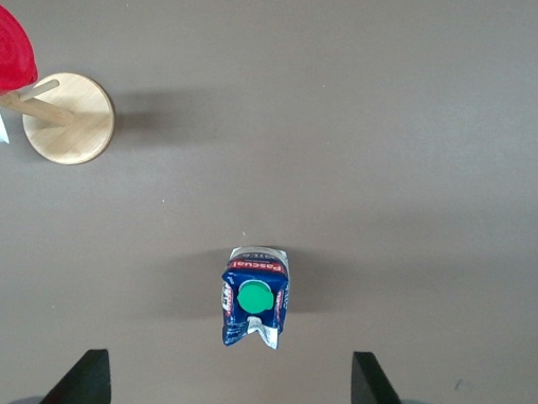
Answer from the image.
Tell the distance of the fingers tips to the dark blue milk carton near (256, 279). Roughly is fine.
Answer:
~247 millimeters
